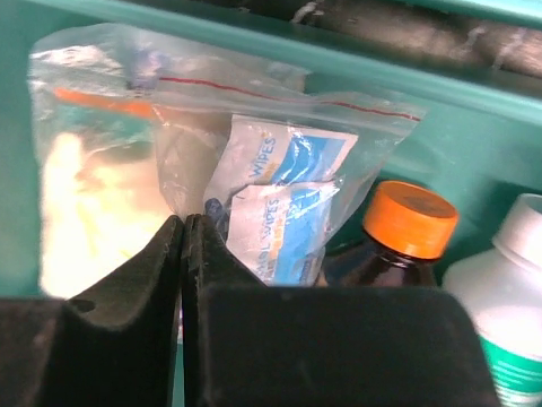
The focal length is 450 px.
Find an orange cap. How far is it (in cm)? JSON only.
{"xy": [410, 219], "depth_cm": 14.9}
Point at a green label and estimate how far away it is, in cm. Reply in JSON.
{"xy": [523, 380], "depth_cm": 14.5}
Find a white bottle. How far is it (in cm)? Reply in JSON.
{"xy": [514, 287], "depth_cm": 14.4}
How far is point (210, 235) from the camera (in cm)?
11.9
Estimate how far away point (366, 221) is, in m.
0.16
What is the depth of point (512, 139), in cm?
16.3
